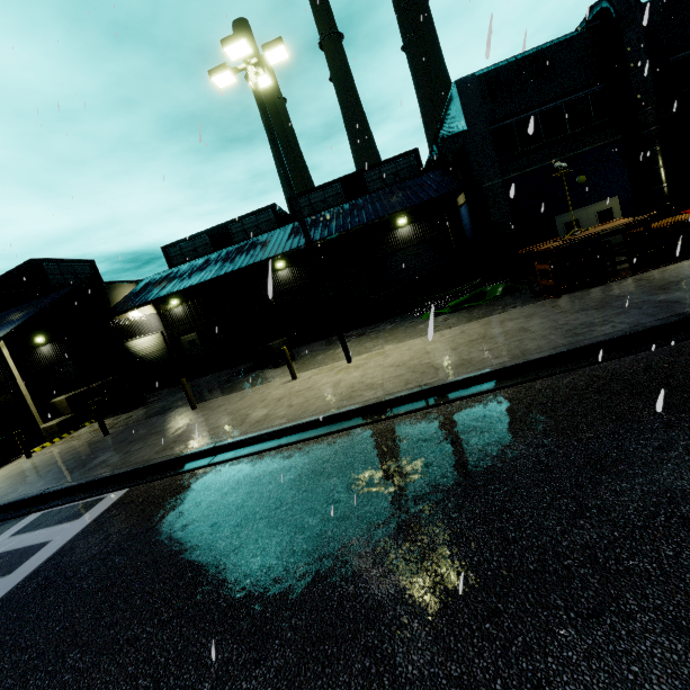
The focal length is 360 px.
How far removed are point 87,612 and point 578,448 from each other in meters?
6.52

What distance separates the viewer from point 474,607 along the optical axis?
9.92 feet

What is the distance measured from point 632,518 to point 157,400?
20713 mm

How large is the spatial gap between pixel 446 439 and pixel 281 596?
3235 mm

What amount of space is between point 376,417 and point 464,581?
427 centimetres

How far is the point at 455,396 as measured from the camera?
7161mm

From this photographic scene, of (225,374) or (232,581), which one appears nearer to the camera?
(232,581)

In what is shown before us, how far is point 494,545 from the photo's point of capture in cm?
355

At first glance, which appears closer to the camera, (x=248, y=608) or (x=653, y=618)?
(x=653, y=618)

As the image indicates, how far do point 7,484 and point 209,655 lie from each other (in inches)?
497

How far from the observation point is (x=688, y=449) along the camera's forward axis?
3903 millimetres

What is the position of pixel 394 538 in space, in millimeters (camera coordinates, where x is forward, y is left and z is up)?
(4086, -561, -2180)

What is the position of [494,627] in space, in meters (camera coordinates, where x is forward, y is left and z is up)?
(2.82, -1.16, -2.19)

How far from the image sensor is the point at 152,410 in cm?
1722

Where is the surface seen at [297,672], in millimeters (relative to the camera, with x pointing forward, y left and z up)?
(2998, 386, -2686)

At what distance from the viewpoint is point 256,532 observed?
5073mm

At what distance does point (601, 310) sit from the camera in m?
8.82

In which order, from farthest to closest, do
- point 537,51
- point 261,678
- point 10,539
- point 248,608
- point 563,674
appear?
point 537,51, point 10,539, point 248,608, point 261,678, point 563,674

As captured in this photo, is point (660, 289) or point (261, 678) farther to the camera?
point (660, 289)

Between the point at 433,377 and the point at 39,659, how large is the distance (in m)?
7.26

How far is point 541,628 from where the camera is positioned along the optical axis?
2698 millimetres

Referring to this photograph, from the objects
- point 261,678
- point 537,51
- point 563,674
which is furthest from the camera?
point 537,51

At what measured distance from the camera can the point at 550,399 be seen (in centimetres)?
596
